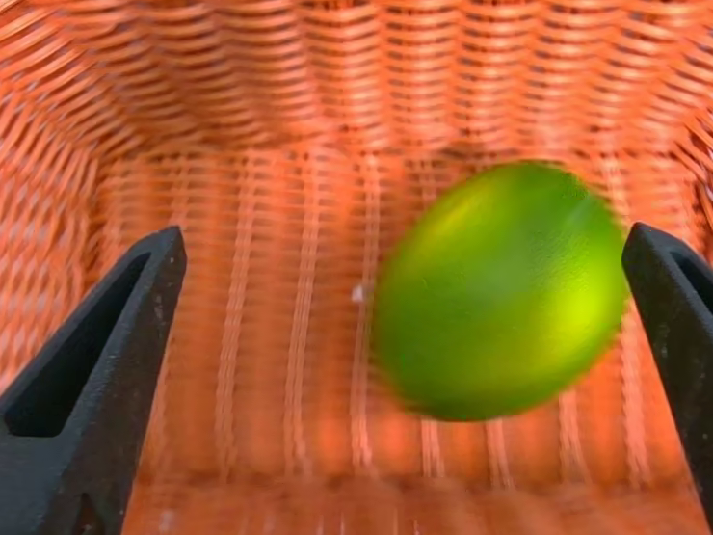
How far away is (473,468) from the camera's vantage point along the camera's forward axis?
21.9cm

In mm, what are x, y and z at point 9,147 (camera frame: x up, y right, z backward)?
(39, -114, -202)

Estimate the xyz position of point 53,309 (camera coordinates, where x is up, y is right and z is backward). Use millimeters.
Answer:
(-15, -109, -223)

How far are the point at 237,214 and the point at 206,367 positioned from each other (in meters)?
0.059

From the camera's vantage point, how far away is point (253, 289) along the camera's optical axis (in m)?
0.234

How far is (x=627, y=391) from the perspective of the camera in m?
0.223

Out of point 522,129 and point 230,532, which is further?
point 522,129

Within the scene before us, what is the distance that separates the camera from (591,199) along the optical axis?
0.201 meters

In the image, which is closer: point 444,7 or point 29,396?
point 29,396

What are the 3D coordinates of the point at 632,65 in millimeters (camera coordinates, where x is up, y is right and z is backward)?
(69, 94, -214)

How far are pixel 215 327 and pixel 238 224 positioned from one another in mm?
41

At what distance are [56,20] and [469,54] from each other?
131 millimetres

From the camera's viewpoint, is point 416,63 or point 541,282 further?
point 416,63

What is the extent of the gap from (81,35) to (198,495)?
0.154 m

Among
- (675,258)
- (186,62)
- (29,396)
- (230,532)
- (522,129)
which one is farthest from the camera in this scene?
(522,129)

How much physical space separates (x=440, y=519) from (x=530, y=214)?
99mm

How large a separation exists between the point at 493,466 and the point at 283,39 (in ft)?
0.525

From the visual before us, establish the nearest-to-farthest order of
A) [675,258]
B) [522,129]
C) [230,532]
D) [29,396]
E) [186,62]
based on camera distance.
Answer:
[29,396], [675,258], [230,532], [186,62], [522,129]

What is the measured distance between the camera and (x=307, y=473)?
0.720 feet

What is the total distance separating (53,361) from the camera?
0.285 ft

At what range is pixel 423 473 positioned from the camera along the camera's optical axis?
8.63 inches

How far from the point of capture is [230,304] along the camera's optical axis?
9.16 inches

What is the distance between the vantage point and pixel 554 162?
24.8 cm
